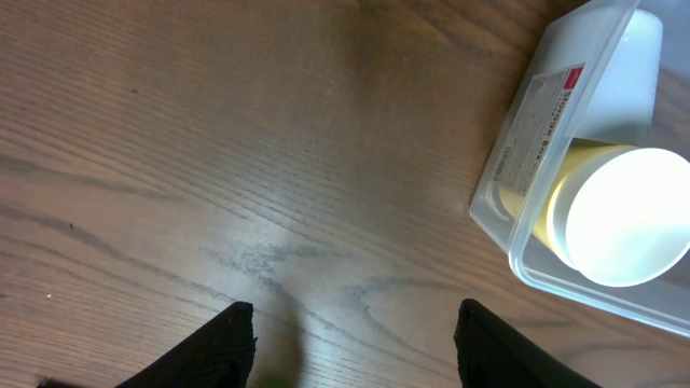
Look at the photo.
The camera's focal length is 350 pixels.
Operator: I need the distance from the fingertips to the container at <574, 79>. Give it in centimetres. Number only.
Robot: 18.9
